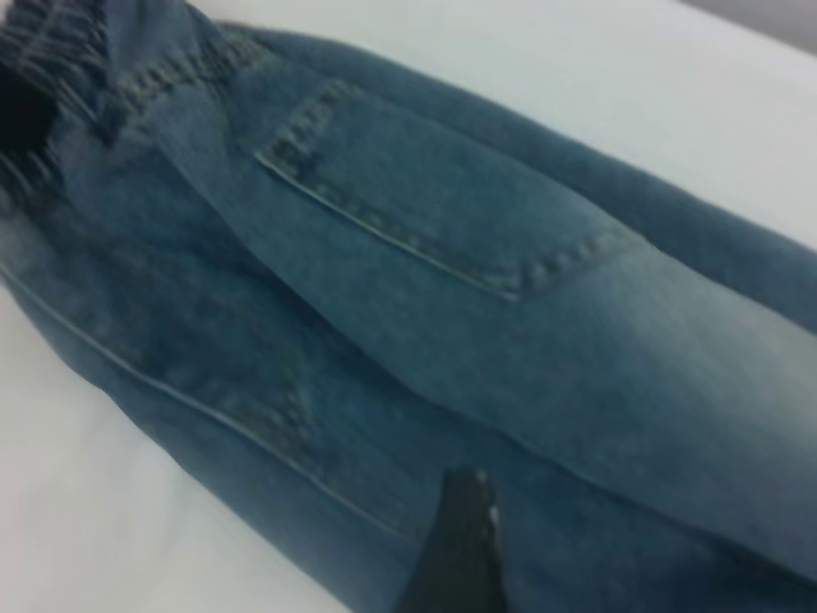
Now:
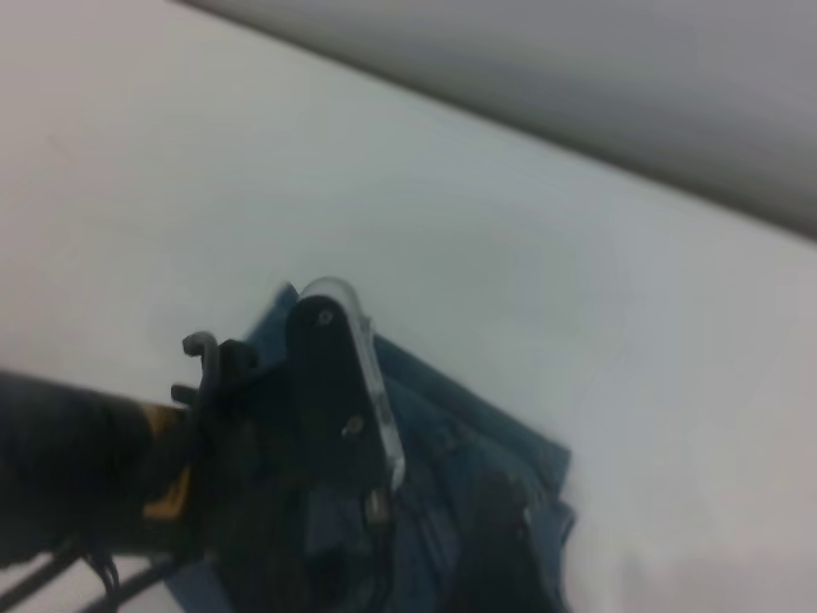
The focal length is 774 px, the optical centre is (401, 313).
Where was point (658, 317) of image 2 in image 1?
out of view
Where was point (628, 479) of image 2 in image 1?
out of view
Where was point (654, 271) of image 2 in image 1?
out of view
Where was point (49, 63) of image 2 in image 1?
out of view
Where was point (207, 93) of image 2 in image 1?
out of view
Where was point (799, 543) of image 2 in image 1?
out of view
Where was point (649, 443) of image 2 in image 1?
out of view
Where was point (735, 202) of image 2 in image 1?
out of view
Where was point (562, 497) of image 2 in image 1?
on the gripper
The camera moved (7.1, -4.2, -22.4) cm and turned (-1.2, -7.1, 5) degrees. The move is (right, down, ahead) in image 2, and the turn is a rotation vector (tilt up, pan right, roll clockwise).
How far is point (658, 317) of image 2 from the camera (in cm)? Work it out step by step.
Same point in image 1: out of view, so can't triangulate
Depth by eye ≈ 49.2 cm
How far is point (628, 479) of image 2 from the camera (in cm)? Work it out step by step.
Same point in image 1: out of view, so can't triangulate
Depth by eye ≈ 46.3 cm
